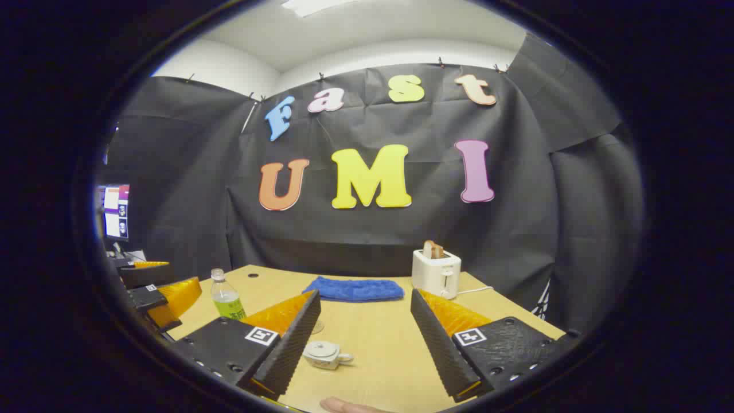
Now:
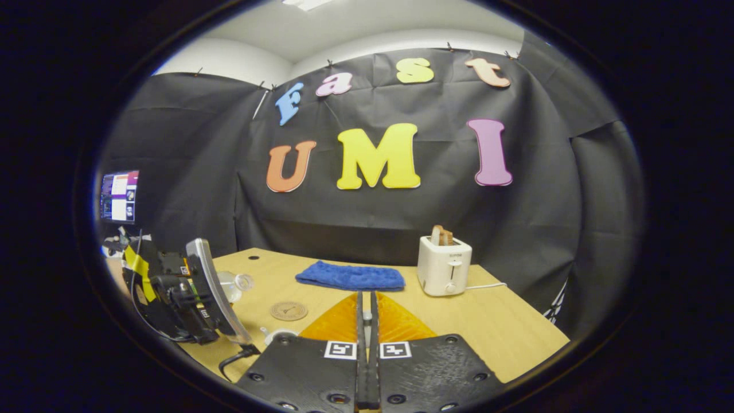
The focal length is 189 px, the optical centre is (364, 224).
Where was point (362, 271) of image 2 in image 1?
[363, 284]
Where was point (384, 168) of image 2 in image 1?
[377, 188]
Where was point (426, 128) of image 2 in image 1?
[416, 149]
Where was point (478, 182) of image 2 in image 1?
[463, 200]
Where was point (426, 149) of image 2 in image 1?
[416, 169]
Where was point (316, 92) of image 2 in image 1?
[308, 107]
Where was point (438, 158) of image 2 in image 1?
[427, 178]
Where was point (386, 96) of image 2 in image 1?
[378, 115]
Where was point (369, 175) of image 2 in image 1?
[363, 195]
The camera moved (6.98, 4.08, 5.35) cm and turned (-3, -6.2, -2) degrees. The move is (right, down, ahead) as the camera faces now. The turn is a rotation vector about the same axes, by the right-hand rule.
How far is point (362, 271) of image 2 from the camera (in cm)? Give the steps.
In image 1: (363, 284)
Lens distortion: too large to triangulate
Estimated depth ~ 66.7 cm
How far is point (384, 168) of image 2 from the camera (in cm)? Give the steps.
In image 1: (377, 188)
Lens distortion: too large to triangulate
Estimated depth ~ 75.0 cm
